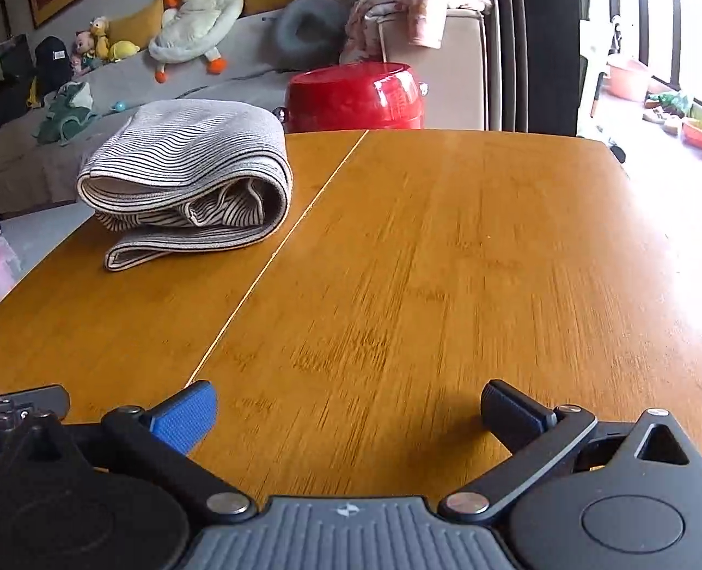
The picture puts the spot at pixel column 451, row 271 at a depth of 22.5 centimeters.
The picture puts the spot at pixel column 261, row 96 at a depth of 110.7 centimeters.
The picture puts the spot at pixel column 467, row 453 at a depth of 14.0 centimeters.
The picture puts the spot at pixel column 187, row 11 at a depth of 146.1 centimeters.
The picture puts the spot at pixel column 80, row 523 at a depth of 4.3 centimeters.
